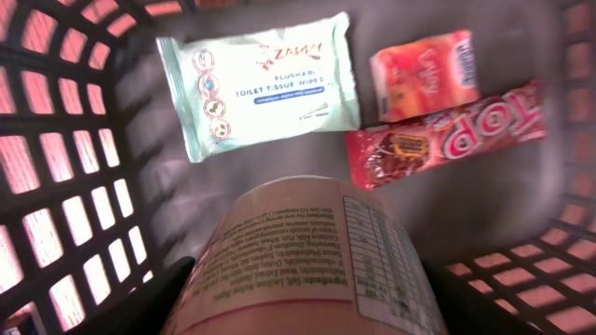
The physical width of the orange packet comes out to 52 mm.
Measured from the camera, the closer of the orange packet and the pale pink printed label is the pale pink printed label.
The length of the orange packet is about 74 mm.
From the viewpoint of this photo, the red sweet wrapper is 240 mm away.
